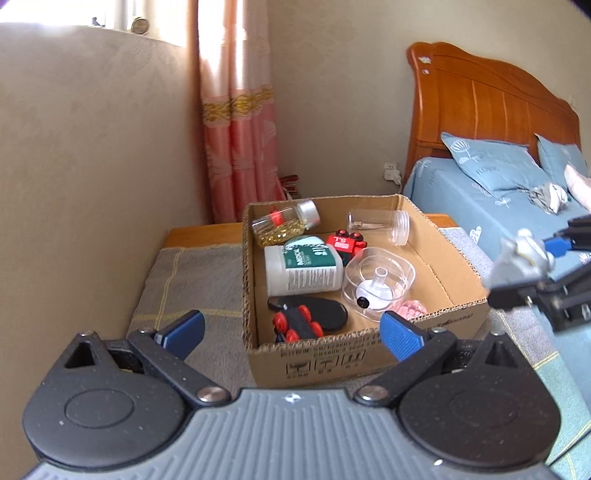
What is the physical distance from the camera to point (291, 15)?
0.942m

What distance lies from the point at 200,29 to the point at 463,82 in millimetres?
1286

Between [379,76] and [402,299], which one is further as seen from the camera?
[379,76]

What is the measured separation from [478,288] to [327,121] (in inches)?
48.30

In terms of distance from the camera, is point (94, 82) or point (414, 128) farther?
point (414, 128)

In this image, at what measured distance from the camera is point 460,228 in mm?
473

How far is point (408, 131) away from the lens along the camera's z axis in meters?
1.316

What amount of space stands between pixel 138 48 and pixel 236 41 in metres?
0.298

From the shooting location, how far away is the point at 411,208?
39.5cm

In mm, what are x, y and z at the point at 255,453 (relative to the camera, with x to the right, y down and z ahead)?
(-7, 40, 43)

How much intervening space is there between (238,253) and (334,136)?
3.691ft

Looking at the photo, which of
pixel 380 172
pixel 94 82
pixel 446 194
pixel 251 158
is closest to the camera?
pixel 94 82

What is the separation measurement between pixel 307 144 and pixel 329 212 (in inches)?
40.68

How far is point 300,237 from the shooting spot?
385mm

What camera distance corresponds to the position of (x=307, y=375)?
22.6 centimetres

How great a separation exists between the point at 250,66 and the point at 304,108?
2.336 ft

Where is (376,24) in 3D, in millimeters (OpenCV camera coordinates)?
(416, -1102, 974)

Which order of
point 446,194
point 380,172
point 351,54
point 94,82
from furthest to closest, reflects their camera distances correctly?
point 380,172
point 351,54
point 446,194
point 94,82

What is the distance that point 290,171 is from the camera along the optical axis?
1.416 metres

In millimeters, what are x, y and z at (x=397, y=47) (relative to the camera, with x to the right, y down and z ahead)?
(529, -1012, 1043)

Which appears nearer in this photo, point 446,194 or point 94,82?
point 94,82

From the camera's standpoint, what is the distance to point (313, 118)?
1261 millimetres

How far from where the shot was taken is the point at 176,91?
1.571 ft
